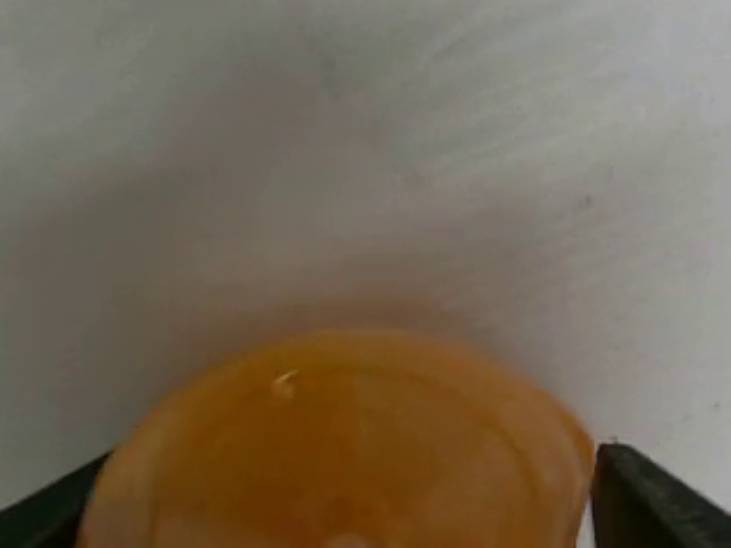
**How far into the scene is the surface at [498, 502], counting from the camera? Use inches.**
~4.7 in.

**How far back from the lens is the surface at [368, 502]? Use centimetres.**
~11.9 cm.

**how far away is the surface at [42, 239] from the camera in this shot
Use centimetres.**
~12.8 cm.

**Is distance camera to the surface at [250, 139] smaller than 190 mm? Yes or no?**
Yes.

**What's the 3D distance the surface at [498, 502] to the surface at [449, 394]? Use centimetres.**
~1.7 cm.

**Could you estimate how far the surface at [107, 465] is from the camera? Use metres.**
~0.124 m.

